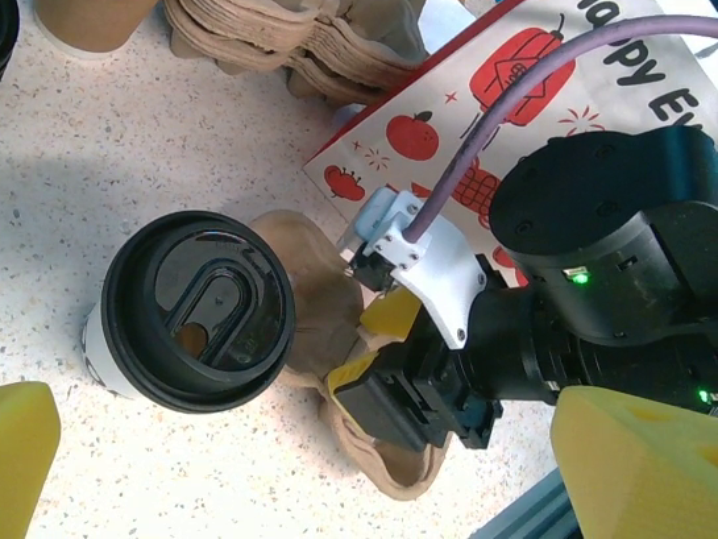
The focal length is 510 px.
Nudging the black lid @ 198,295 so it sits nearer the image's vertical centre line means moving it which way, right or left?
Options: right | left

right

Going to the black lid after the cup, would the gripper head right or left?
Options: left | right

right

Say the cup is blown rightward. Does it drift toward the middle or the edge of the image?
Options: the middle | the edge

the middle

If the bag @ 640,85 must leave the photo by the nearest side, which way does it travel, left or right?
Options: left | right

right

